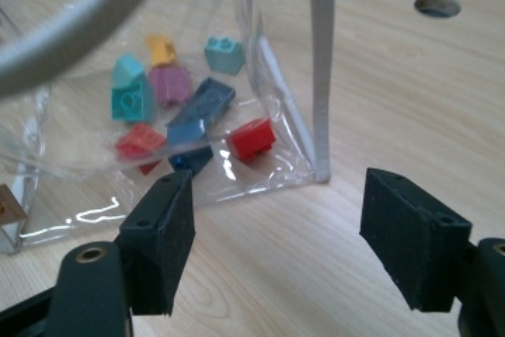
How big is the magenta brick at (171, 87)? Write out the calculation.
Physical size: about 3.4 cm
Opposite edges: (165, 67), (177, 103)
Size in the image = sqrt((177 - 165)^2 + (103 - 67)^2) = 38 px
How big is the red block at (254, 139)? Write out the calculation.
Physical size: about 3.3 cm
Opposite edges: (231, 151), (271, 131)
Size in the image = sqrt((271 - 231)^2 + (151 - 131)^2) = 45 px
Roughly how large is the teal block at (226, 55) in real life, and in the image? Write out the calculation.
Physical size: about 3.8 cm
Opposite edges: (206, 54), (243, 57)
Size in the image = sqrt((243 - 206)^2 + (57 - 54)^2) = 37 px
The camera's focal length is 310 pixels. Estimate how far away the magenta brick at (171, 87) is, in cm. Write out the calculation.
Depth = focal length * physical size / size in the image = 310 * 3.4 / 38 = 27.7 cm
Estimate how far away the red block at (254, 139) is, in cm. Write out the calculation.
Depth = focal length * physical size / size in the image = 310 * 3.3 / 45 = 22.7 cm
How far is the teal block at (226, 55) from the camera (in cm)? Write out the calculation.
Depth = focal length * physical size / size in the image = 310 * 3.8 / 37 = 31.8 cm
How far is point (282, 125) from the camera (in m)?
0.270
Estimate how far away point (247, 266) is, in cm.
20.5
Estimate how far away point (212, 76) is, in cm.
31.6
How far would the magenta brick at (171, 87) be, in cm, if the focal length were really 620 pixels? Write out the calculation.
Depth = focal length * physical size / size in the image = 620 * 3.4 / 38 = 55.5 cm
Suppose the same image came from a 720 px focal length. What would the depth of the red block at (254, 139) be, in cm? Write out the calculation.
Depth = focal length * physical size / size in the image = 720 * 3.3 / 45 = 52.8 cm
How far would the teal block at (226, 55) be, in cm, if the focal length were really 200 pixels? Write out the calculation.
Depth = focal length * physical size / size in the image = 200 * 3.8 / 37 = 20.5 cm
